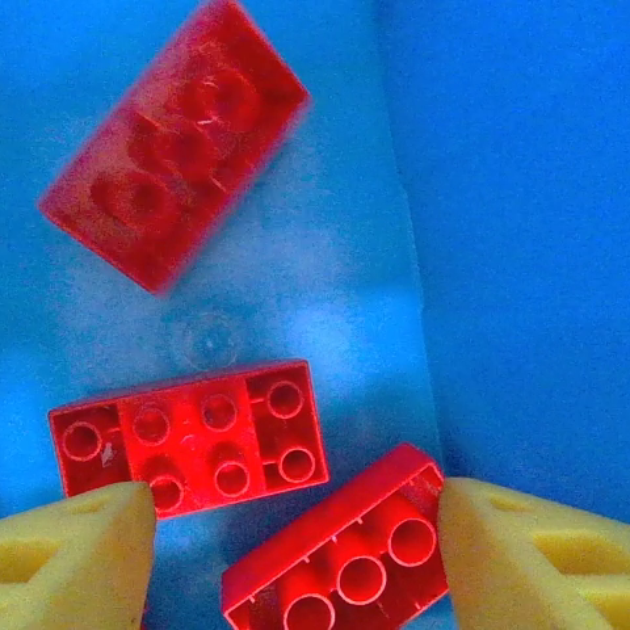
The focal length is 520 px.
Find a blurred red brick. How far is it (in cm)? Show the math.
Location: (173, 145)
Opposite edges: (96, 252), (268, 42)
Size in the image = √((268 − 96)² + (252 − 42)²) = 271 px
Real size ≈ 6.6 cm
Distance = focal length × real size / size in the image = 520 × 6.6 / 271 = 12.7 cm
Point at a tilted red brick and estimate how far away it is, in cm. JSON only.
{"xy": [332, 565], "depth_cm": 12.6}
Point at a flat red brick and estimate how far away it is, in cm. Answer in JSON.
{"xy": [189, 440], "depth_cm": 12.4}
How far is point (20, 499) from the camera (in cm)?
13.8
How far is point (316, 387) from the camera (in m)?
0.149
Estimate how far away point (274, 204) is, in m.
0.147
